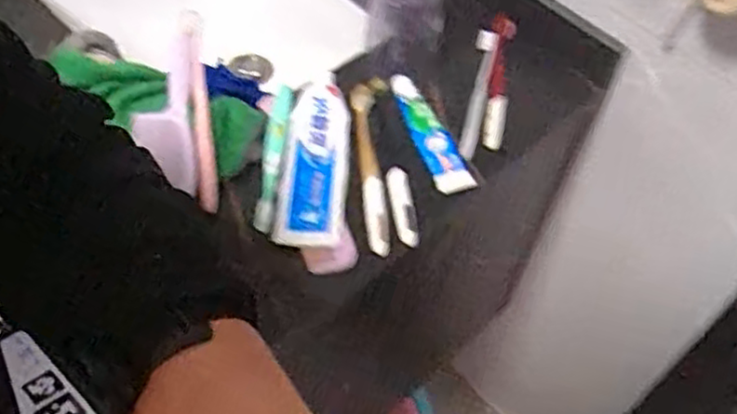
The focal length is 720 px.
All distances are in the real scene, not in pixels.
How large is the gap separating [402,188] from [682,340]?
0.405m

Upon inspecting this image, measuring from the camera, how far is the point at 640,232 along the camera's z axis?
790mm

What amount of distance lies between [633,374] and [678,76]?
0.379m

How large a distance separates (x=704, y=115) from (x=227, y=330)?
1.715 feet

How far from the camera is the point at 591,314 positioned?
2.875 feet

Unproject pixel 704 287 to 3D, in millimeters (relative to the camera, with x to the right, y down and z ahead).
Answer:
(359, 85, 753)

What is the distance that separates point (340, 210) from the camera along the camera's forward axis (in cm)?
61.2

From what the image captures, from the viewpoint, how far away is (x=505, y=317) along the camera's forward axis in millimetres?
964

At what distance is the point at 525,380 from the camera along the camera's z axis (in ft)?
3.141

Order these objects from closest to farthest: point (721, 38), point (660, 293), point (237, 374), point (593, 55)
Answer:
point (237, 374) → point (721, 38) → point (593, 55) → point (660, 293)

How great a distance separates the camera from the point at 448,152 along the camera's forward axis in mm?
647

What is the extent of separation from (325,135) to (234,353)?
1.152 ft

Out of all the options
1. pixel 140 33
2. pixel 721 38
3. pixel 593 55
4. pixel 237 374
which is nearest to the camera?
pixel 237 374

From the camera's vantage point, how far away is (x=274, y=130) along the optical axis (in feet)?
2.116

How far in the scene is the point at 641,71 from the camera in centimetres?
68.3

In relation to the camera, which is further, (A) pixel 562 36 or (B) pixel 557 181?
(B) pixel 557 181

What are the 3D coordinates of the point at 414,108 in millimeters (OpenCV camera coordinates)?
(43, -92, 669)

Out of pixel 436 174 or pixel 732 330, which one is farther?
pixel 732 330

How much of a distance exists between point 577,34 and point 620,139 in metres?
0.121

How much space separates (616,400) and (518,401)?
137 mm

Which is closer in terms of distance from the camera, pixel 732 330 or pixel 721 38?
pixel 721 38

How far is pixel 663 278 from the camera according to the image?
0.790 metres

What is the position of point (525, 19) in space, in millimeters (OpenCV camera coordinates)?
(163, -195, 740)
